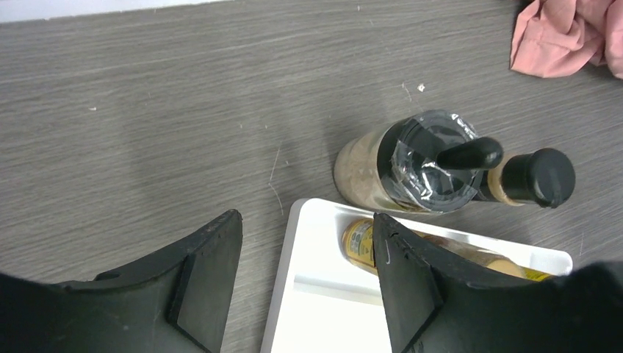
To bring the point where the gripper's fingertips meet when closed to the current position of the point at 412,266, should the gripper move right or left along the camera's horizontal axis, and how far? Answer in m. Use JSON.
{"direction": "right", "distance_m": 0.031}

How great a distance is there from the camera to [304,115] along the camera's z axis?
281 mm

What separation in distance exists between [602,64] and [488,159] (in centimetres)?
33.9

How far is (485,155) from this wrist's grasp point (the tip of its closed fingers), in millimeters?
90

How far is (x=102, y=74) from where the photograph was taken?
24.1cm

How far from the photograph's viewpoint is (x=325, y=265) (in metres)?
0.276

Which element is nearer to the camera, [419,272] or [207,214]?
[419,272]

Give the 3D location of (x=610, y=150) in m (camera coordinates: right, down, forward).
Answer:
(0.357, -0.034, 0.374)

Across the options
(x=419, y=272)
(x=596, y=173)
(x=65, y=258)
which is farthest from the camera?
(x=596, y=173)

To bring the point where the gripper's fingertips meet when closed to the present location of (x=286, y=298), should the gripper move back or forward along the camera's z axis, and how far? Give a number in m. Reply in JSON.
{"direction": "forward", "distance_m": 0.079}

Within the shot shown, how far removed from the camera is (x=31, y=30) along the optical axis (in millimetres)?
231

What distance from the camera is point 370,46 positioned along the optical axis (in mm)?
300

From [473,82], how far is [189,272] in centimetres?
34.0

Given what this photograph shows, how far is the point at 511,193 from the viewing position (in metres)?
0.230

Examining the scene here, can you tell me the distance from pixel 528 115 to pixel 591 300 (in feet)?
1.250

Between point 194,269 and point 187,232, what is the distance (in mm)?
176

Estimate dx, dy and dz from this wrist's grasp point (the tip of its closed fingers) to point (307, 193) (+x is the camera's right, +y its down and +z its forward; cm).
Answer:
(-0.1, -0.5, 12.9)

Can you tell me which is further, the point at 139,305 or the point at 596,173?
the point at 596,173

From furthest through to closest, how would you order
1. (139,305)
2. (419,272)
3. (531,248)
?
(531,248) > (419,272) > (139,305)

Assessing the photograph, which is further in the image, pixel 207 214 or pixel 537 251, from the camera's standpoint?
pixel 537 251

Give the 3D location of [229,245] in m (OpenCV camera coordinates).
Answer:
(-0.033, 0.027, 0.127)

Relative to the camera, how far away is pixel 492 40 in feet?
1.106

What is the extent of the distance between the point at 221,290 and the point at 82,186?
18.5 cm

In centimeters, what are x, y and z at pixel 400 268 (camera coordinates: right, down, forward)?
(2.8, 2.8, 10.0)

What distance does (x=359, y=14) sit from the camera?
29.9cm

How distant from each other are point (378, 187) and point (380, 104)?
122mm

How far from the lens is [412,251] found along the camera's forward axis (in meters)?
0.092
